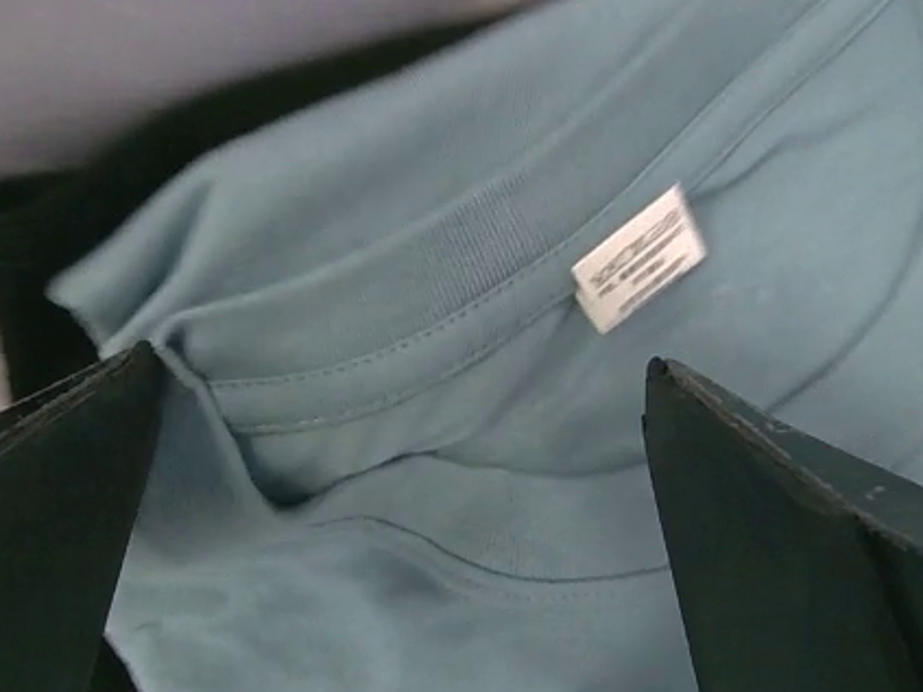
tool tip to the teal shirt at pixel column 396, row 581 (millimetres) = 64
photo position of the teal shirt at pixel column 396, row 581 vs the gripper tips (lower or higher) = lower
